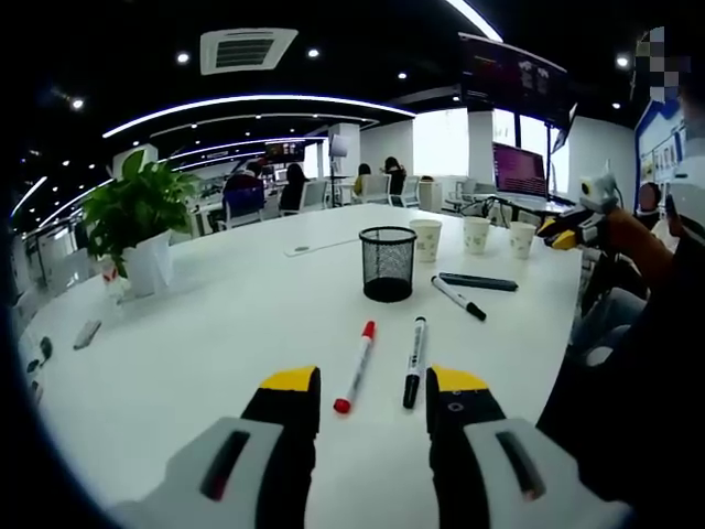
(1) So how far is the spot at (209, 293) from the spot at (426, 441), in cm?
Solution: 44.6
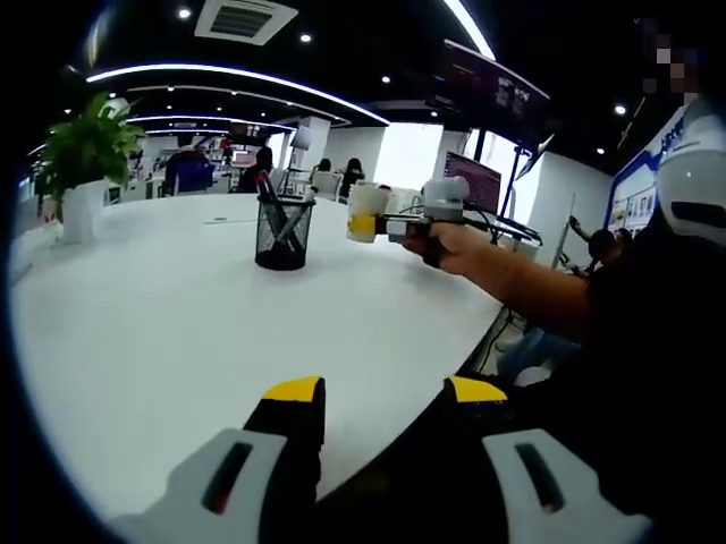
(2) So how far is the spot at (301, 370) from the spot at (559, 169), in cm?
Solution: 489.4
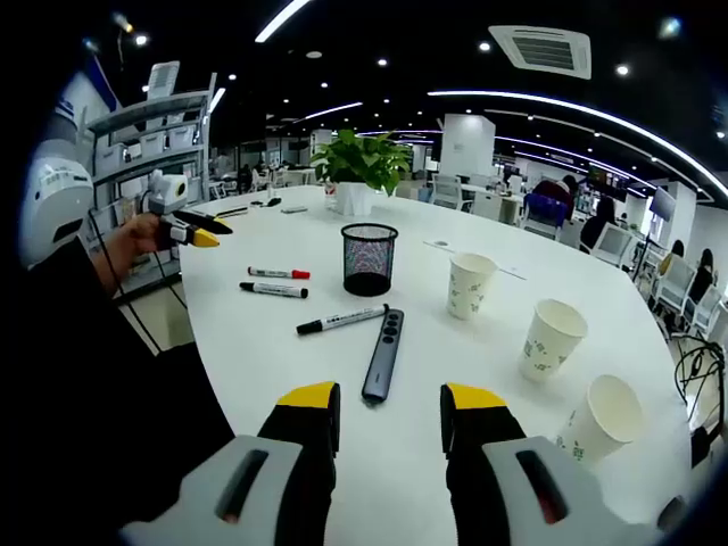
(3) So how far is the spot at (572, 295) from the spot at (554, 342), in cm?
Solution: 35.9
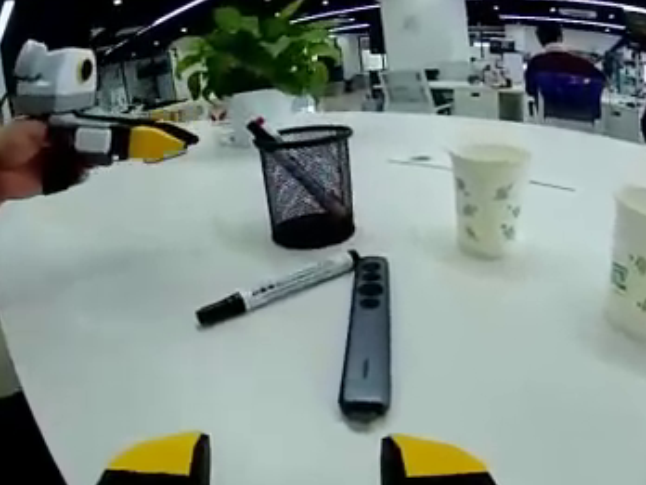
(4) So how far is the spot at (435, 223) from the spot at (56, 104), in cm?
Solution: 38.2
